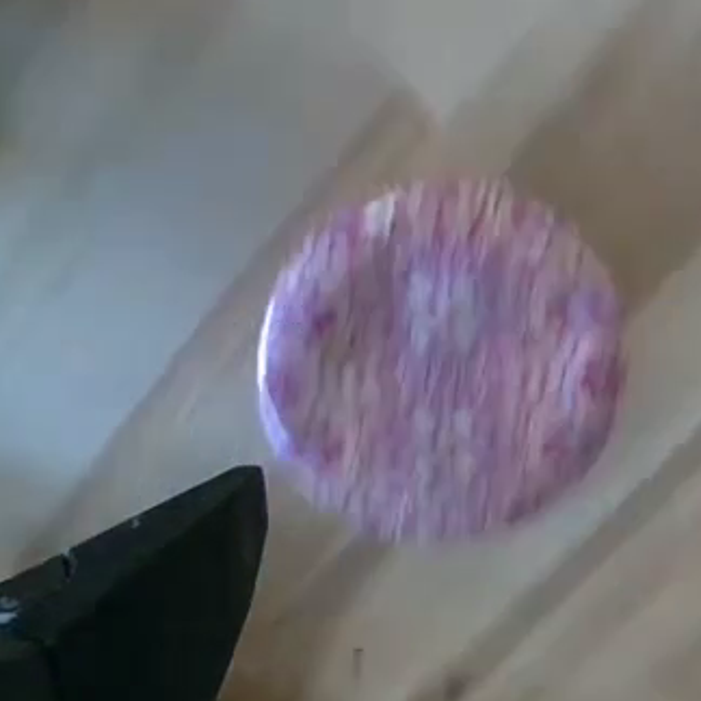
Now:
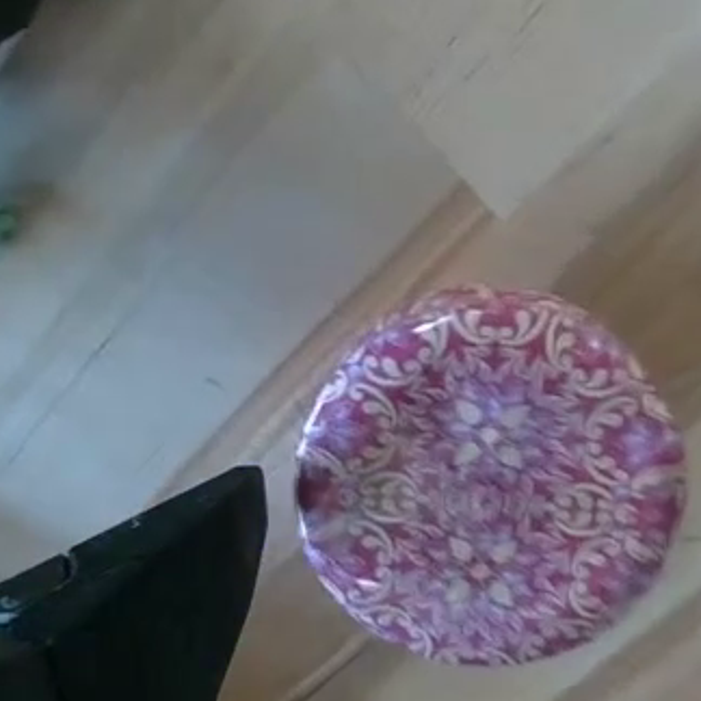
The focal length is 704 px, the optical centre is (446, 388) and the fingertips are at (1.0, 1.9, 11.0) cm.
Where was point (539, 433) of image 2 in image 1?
[488, 302]
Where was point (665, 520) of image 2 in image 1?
[611, 383]
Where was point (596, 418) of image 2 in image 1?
[539, 285]
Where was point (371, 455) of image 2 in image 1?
[331, 338]
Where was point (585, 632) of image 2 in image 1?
[545, 490]
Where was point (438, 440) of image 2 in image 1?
[394, 318]
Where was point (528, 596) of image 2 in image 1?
[489, 463]
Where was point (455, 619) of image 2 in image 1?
[423, 492]
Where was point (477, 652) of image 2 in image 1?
[445, 524]
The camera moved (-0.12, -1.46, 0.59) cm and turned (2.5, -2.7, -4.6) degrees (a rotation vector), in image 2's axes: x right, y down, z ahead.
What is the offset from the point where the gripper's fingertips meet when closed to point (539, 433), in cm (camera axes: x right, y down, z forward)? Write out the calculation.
In image 1: (488, 302)
Lens distortion: small
Without the rotation = (488, 302) rotated by (-2.5, 2.7, 4.6) degrees = (527, 338)
Parallax in y = 338 − 433 = -95 px
Pixels from centre = 338 − 388 = -50 px
Depth = (focal length × move down − pixels from centre × move ahead) ÷ parallax = (704 × (-1.46) − (-50) × 0.59) ÷ (-95) = (-1027.84 − (-29.5)) ÷ (-95) = -998.34 ÷ (-95) = 10.5 cm
Right of the camera = (x − centre x) × depth ÷ focal length = (539 − 446) × 10.5 ÷ 704 = 1.4 cm
Down from the camera = (y − centre y) × depth ÷ focal length = (433 − 388) × 10.5 ÷ 704 = 0.7 cm
From the fingertips = (right, down, depth) − fingertips = (1.4, 0.7, 10.5) − (1.0, 1.9, 11.0) = (0.4, -1.2, -0.5) cm
If I closed now, would that point be between the fingertips? maybe
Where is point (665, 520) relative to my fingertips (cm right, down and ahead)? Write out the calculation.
In image 1: (611, 383)
Lens distortion: small
Without the rotation = (611, 383) rotated by (-2.5, 2.7, 4.6) degrees = (645, 429)
Parallax in y = 429 − 520 = -91 px
Pixels from centre = 429 − 388 = 41 px
Depth = (focal length × move down − pixels from centre × move ahead) ÷ parallax = (704 × (-1.46) − 41 × 0.59) ÷ (-91) = (-1027.84 − 24.19) ÷ (-91) = -1052.03 ÷ (-91) = 11.6 cm
Right of the camera = (x − centre x) × depth ÷ focal length = (665 − 446) × 11.6 ÷ 704 = 3.6 cm
Down from the camera = (y − centre y) × depth ÷ focal length = (520 − 388) × 11.6 ÷ 704 = 2.2 cm
From the fingertips = (right, down, depth) − fingertips = (3.6, 2.2, 11.6) − (1.0, 1.9, 11.0) = (2.6, 0.3, 0.6) cm
If I closed now, would that point be between the fingertips? maybe
